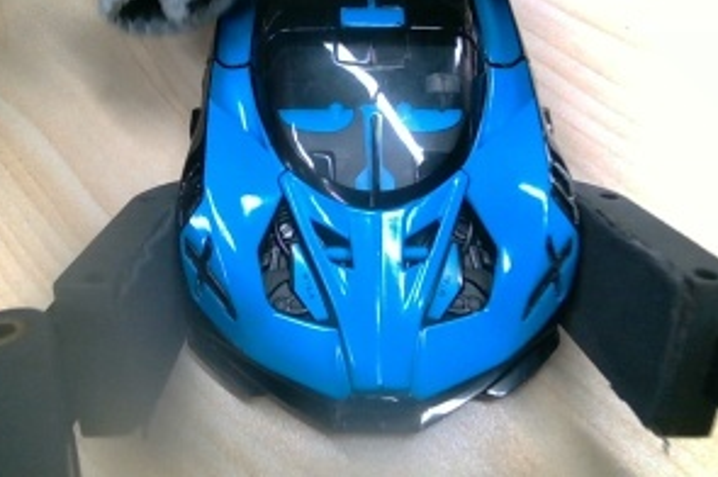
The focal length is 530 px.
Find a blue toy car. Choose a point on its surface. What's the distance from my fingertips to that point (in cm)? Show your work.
Where the fingertips would meet: pixel (364, 215), depth ≈ 11.2 cm
Blue toy car: pixel (378, 212), depth ≈ 7.6 cm
Ahead = object depth - fingertip depth = 7.6 - 11.2 = -3.6 cm
Right of the fingertips ≈ -0.1 cm
Down from the fingertips ≈ -0.2 cm
Total distance = √(ahead² + right² + down²) = √((-3.6)² + (-0.1)² + (-0.2)²) = 3.6 cm
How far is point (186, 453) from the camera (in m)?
0.090
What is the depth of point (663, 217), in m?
0.112
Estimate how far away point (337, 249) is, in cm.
7.5
